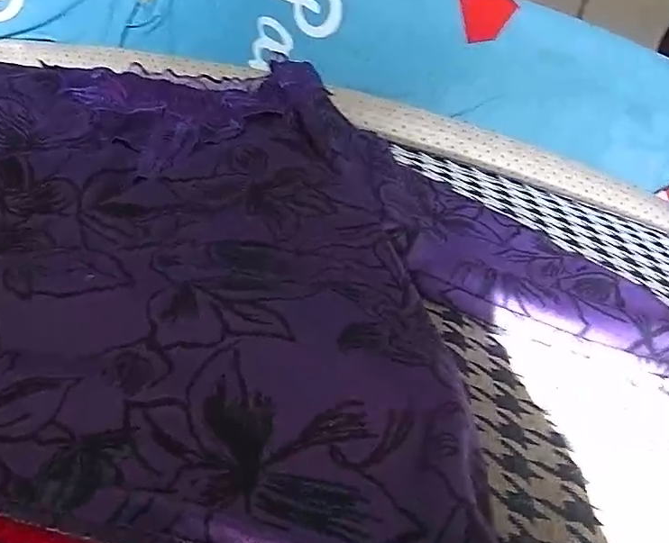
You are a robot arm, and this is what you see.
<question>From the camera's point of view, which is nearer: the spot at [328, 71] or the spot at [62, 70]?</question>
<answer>The spot at [62, 70]</answer>
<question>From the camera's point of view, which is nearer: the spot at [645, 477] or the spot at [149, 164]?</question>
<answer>The spot at [645, 477]</answer>
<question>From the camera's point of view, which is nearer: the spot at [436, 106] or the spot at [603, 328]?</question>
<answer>The spot at [603, 328]</answer>
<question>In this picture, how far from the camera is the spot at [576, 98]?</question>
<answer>61.0 centimetres</answer>
